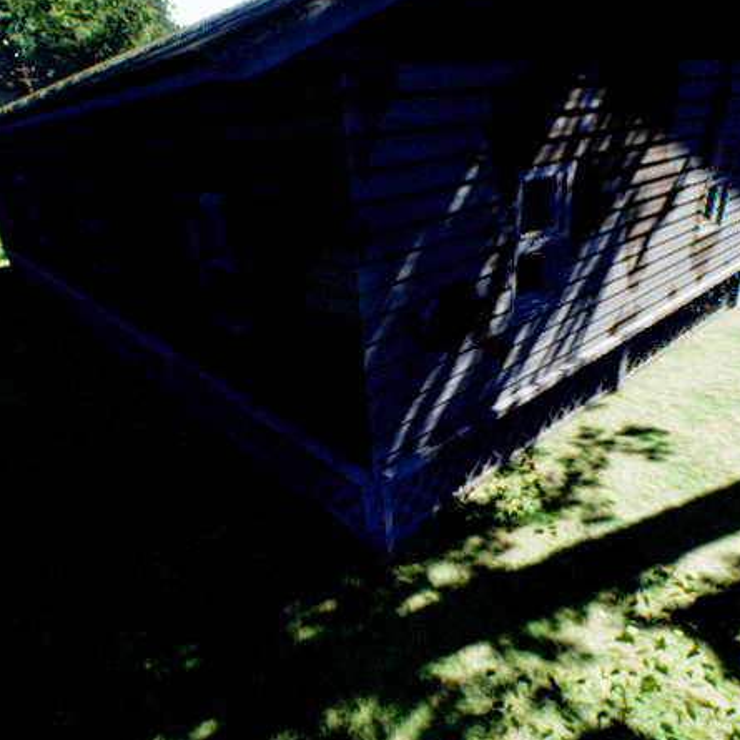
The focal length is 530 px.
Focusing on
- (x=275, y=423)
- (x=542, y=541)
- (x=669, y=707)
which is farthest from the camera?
(x=275, y=423)

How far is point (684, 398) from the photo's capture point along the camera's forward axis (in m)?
8.09

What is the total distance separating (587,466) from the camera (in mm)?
6738

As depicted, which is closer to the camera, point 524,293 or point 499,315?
point 499,315

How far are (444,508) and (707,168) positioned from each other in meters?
6.69

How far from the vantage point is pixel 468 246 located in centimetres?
504

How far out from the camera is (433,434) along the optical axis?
5.50 m

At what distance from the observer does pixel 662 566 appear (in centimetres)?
522

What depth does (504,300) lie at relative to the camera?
568 centimetres

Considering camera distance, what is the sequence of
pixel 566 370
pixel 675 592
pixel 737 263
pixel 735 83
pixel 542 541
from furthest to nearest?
pixel 737 263 → pixel 735 83 → pixel 566 370 → pixel 542 541 → pixel 675 592

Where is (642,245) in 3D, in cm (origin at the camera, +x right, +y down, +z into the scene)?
(381, -174, 753)

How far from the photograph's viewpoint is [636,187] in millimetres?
6919

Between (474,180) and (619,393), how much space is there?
16.5ft

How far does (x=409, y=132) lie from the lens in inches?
165

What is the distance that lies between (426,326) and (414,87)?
6.43ft

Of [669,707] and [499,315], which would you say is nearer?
[669,707]

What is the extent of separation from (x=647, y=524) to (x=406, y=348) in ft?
11.0

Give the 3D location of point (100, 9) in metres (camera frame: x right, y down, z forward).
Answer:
(-33.60, -45.03, 66.59)

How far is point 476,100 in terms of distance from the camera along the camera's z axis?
15.0 feet

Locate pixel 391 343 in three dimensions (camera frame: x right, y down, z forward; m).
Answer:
(0.19, -0.23, 4.71)

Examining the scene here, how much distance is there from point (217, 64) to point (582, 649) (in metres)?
4.96

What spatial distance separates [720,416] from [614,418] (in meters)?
1.42

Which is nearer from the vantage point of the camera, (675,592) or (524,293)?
(675,592)
